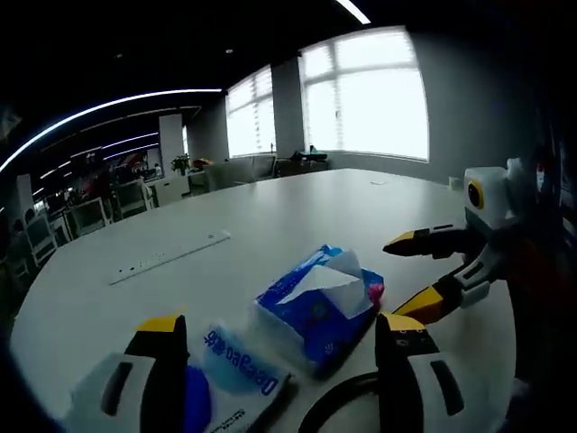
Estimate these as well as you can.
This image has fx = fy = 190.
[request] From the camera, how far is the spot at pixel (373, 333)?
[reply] About 6.6 inches.
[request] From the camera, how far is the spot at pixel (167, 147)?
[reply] About 156.1 inches.
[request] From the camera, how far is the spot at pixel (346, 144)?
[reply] About 84.8 inches.
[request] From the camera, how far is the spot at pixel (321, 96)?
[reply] About 84.2 inches.
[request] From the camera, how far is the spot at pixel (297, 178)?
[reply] About 49.4 inches.
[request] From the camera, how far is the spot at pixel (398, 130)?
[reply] About 62.5 inches.
